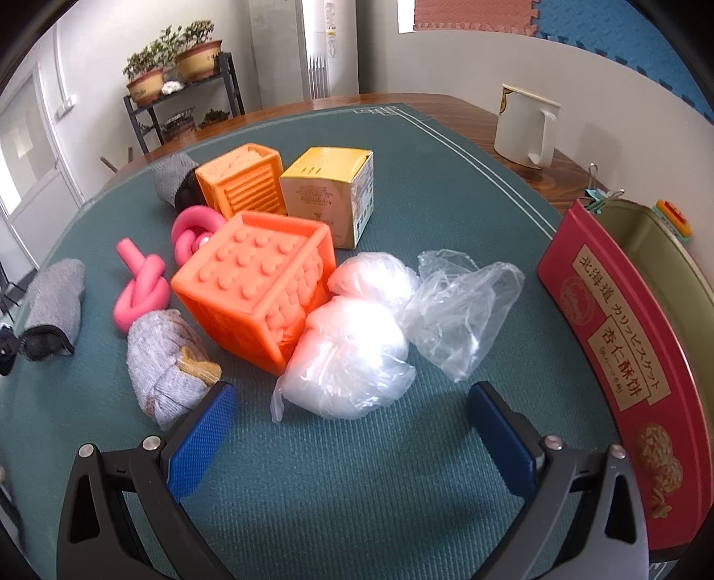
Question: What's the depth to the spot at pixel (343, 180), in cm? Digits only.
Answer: 13.1

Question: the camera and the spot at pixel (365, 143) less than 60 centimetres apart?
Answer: Yes

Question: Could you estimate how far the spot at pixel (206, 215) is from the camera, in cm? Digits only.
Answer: 15.8

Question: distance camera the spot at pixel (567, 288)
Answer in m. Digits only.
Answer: 0.121

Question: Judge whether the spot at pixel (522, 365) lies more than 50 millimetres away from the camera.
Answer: Yes

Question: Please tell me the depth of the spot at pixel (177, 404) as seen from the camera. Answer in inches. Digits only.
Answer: 3.5

